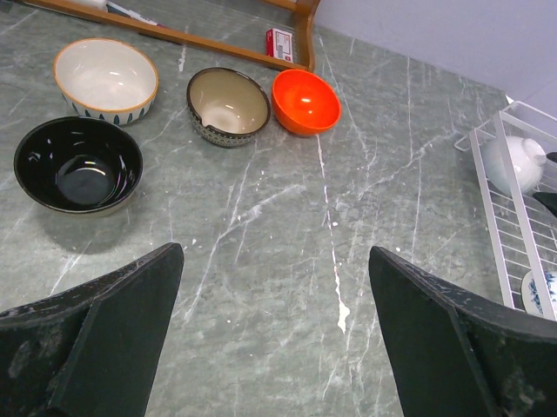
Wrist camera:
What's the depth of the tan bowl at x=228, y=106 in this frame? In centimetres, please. About 48.8cm.
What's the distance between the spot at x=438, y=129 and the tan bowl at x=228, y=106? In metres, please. About 0.458m.
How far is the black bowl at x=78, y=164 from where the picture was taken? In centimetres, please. About 37.4cm.
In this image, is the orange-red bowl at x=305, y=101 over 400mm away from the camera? Yes.
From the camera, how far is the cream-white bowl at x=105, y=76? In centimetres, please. About 43.3cm.
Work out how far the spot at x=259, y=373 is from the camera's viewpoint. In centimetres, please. About 37.2cm.
